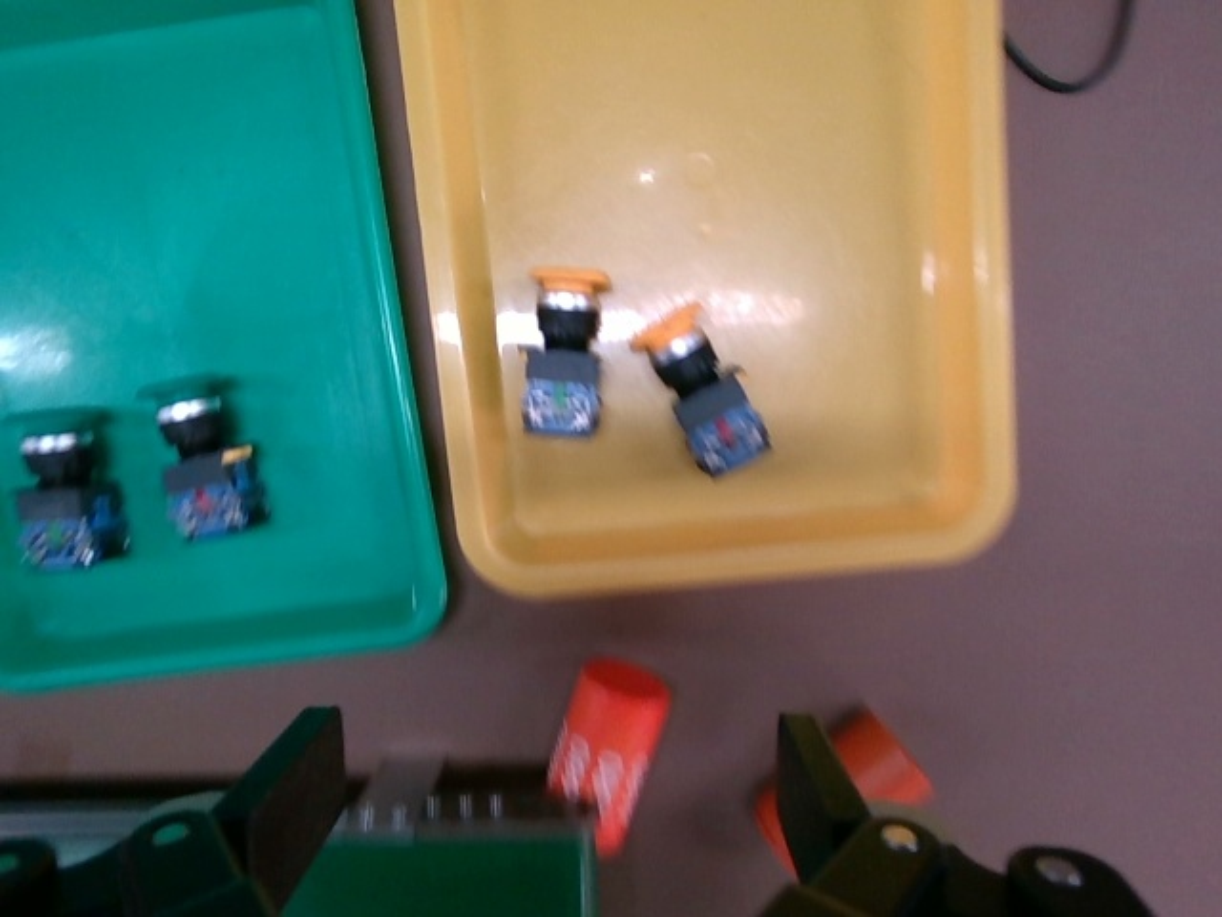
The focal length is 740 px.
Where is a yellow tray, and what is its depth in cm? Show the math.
Position in the image: (787, 163)
Edges: (429, 299), (1007, 278)
Apparent size = sqrt((1007 - 429)^2 + (299 - 278)^2) = 578 px
Physical size ≈ 26.7 cm
Distance from the camera = focal length * physical size / apparent size = 740 * 26.7 / 578 = 34.2 cm
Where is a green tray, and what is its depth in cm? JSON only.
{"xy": [193, 214], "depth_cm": 36.6}
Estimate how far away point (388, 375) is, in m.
0.363
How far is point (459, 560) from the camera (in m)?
0.384
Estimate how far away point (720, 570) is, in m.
0.361
